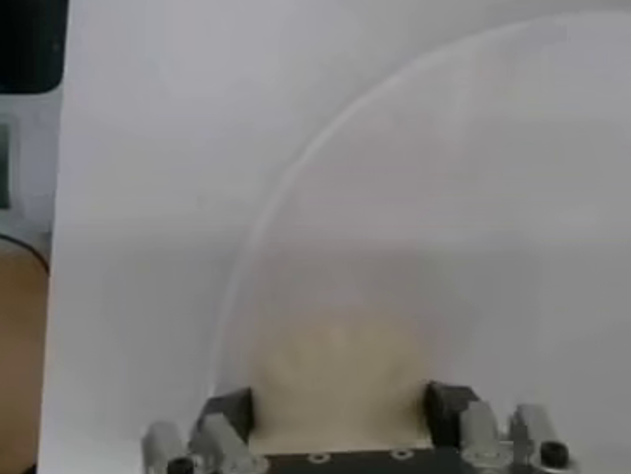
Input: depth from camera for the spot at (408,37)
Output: It's 26.5 centimetres away.
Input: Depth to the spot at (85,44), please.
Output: I'd say 27.2 centimetres.
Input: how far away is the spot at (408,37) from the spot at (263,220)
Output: I'd say 10.7 centimetres.
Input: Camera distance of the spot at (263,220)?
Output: Somewhere near 25.0 centimetres.
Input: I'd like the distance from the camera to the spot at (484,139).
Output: Depth: 24.7 centimetres.
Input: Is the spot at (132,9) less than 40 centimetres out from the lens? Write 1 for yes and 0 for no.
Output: 1
